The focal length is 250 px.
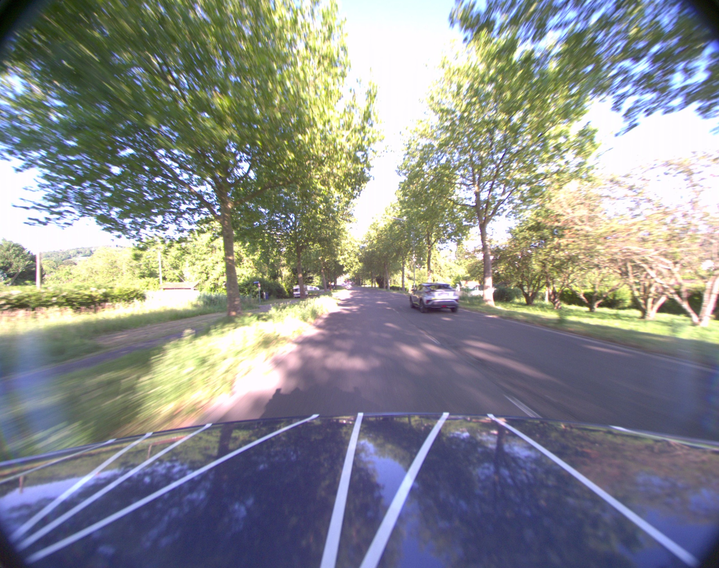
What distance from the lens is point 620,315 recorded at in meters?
17.0

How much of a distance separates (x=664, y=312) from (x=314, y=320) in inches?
1058

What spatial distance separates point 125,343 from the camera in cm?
1254

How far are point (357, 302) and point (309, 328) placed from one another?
13.3 m

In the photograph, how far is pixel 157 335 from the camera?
14.3 metres

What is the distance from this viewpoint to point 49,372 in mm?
8535

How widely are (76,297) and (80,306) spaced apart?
1177mm

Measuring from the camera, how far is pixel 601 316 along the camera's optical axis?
17874 millimetres

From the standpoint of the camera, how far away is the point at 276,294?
4707 centimetres

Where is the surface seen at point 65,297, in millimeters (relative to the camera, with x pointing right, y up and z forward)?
(-21277, -786, 18165)

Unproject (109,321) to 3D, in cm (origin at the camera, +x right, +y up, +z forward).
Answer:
(-1540, -212, 1544)

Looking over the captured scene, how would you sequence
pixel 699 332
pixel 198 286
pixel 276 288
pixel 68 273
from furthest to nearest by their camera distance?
pixel 68 273 → pixel 276 288 → pixel 198 286 → pixel 699 332

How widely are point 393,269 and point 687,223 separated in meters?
49.1

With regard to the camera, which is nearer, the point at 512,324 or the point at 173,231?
the point at 512,324

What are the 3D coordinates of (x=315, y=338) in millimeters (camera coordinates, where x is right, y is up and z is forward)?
(-1464, -1647, 8089)

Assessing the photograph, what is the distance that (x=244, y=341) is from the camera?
659 cm

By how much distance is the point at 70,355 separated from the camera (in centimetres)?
988

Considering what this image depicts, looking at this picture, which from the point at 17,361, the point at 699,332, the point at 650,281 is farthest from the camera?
the point at 650,281

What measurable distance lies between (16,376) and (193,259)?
32.3 m

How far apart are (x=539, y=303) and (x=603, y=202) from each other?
40.5 feet

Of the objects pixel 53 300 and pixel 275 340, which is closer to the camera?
pixel 275 340

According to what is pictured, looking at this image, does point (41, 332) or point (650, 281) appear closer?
point (41, 332)

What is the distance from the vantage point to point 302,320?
32.1ft
